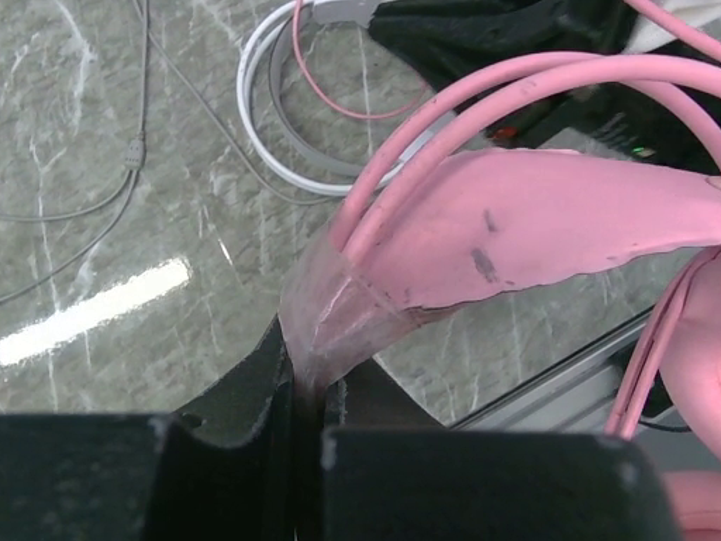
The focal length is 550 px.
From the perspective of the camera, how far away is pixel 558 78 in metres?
0.119

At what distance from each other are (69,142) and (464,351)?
1.310 ft

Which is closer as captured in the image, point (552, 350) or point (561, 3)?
point (561, 3)

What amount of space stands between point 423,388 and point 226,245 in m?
0.220

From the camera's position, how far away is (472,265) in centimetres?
10.4

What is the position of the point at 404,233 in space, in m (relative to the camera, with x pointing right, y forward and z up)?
(0.009, 0.111, 0.008)

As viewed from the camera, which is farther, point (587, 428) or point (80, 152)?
point (587, 428)

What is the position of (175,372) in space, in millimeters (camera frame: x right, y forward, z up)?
(-158, 468, -87)

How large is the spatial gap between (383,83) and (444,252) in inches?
17.97

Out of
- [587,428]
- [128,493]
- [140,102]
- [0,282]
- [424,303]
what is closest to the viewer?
[128,493]

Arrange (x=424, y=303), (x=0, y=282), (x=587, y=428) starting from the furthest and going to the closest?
1. (x=587, y=428)
2. (x=0, y=282)
3. (x=424, y=303)

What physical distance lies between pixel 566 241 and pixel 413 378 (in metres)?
0.415

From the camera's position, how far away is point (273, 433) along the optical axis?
0.072 m

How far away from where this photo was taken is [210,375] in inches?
18.65

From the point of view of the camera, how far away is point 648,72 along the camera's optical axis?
12.1 centimetres

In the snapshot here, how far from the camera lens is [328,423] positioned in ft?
0.255

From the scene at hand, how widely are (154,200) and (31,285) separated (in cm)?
12.2

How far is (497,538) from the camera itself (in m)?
0.031

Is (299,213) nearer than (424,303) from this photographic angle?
No

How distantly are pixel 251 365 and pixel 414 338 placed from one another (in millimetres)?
418

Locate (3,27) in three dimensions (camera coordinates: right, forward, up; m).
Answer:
(-0.313, 0.464, 0.213)

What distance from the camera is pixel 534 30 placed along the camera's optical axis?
215mm

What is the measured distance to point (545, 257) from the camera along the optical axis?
104 millimetres
